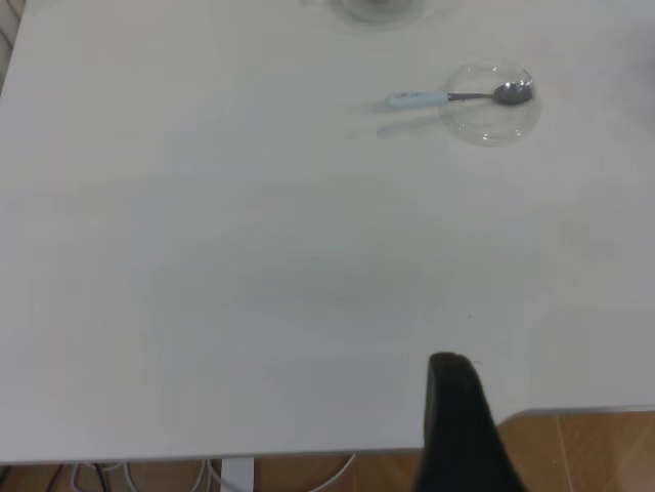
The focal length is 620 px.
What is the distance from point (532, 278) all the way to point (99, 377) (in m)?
0.336

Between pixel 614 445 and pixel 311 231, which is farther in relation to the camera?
pixel 614 445

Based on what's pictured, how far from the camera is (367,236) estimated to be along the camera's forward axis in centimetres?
51.1

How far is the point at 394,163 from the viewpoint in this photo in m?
0.542

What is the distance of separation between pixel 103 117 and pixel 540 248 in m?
0.398

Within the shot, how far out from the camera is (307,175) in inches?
21.24

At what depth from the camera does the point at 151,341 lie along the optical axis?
1.565 ft

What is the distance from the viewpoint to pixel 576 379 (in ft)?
1.488

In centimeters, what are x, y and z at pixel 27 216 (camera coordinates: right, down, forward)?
(-25.7, -3.1, 52.9)

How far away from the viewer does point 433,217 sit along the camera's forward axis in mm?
517

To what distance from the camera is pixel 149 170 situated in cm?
54.6

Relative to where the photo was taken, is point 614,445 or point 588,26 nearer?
point 588,26

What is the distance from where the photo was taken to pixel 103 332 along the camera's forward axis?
0.482 meters

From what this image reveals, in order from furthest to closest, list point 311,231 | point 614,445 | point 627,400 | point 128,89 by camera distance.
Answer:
point 614,445 > point 128,89 > point 311,231 > point 627,400

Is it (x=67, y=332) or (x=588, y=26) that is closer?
(x=67, y=332)

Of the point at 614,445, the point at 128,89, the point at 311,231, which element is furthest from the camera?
the point at 614,445

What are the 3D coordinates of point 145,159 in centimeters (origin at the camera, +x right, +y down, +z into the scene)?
(-16.5, -8.2, 55.2)

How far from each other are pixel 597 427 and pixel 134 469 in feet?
3.239

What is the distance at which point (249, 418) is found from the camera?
449 mm

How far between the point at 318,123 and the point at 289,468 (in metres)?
0.963

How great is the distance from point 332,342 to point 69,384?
0.195 m

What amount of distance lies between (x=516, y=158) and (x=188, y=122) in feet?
0.954

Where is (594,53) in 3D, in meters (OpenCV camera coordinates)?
(0.241, -0.186, 0.589)
